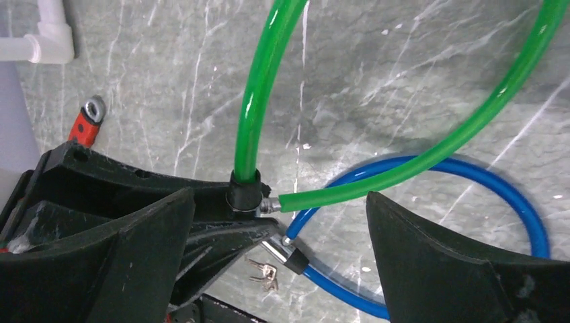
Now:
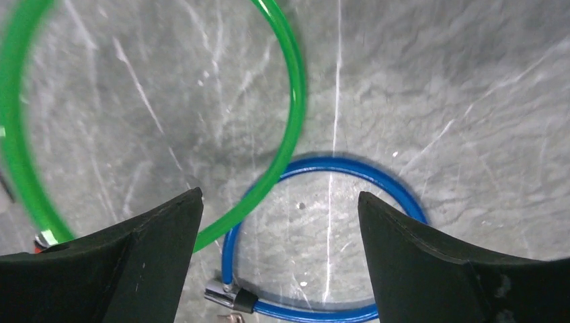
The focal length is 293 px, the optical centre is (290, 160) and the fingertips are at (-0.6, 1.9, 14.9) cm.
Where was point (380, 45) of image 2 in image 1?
out of view
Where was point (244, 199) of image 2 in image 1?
[370, 174]
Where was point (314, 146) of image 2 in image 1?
[473, 152]
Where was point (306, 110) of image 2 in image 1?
[495, 115]
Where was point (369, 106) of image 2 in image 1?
[564, 140]
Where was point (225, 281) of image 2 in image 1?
[289, 235]
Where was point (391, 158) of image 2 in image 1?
[550, 198]
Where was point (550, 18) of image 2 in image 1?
out of view
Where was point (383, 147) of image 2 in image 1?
[550, 184]
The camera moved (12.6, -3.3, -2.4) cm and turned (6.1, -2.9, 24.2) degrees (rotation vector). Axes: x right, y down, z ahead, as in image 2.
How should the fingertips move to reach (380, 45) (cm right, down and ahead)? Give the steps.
Match in image 1: out of view, so can't triangulate
Depth ≈ 20.5 cm
Right of the camera = (x − centre x) × depth / focal length = (380 − 290) × 20.5 / 293 = 6.3 cm
Down from the camera = (y − centre y) × depth / focal length = (45 − 160) × 20.5 / 293 = -8.0 cm
From the fingertips = (right, down, depth) − fingertips = (6.3, -8.0, 20.5) − (-0.6, 1.9, 14.9) = (6.9, -9.9, 5.6) cm
Between the fingers? no
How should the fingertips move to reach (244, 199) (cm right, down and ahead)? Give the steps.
Match in image 1: (370, 174)
Lens distortion: small
With the camera's turn undone = (370, 174) rotated by (-6.1, 2.9, -24.2) degrees = (391, 167)
Parallax in x = 391 − 244 = 147 px
Pixels from centre = 391 − 290 = 101 px
Depth = (focal length × move right − pixels from centre × move ahead) / parallax = (293 × 12.6 − 101 × (-2.4)) / 147 = (3691.8 − (-242.4)) / 147 = 3934.2 / 147 = 26.8 cm
Right of the camera = (x − centre x) × depth / focal length = (244 − 290) × 26.8 / 293 = -4.2 cm
Down from the camera = (y − centre y) × depth / focal length = (199 − 160) × 26.8 / 293 = 3.6 cm
From the fingertips = (right, down, depth) − fingertips = (-4.2, 3.6, 26.8) − (-0.6, 1.9, 14.9) = (-3.6, 1.7, 11.9) cm
Between the fingers? no
